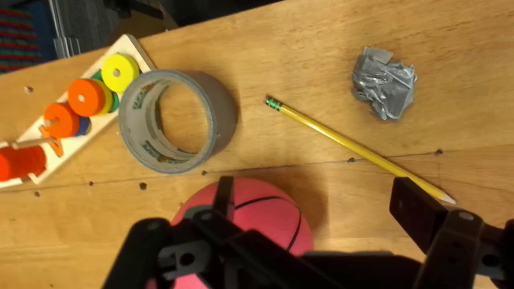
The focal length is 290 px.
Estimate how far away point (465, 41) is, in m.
0.220
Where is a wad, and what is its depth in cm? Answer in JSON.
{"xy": [385, 84], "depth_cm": 22.1}
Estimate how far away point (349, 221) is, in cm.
27.3
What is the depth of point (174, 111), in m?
0.296
